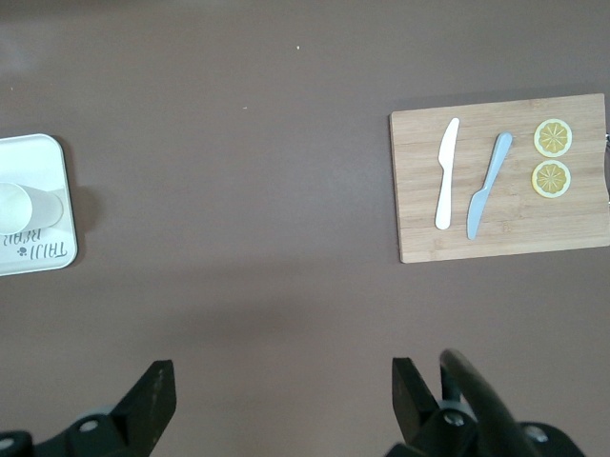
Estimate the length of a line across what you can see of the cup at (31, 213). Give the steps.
Physical size ≈ 6.2 cm
Edge pixels: (31, 188), (31, 228)
Size in the image = 228 - 188 = 40 px
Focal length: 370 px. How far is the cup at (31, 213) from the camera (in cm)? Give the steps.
Distance from the camera = focal length × physical size / size in the image = 370 × 6.2 / 40 = 57.4 cm
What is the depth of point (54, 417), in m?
0.619
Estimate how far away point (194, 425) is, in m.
0.614
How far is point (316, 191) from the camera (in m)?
0.593
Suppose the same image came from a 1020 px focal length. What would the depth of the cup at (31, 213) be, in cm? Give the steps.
Distance from the camera = focal length × physical size / size in the image = 1020 × 6.2 / 40 = 158.1 cm
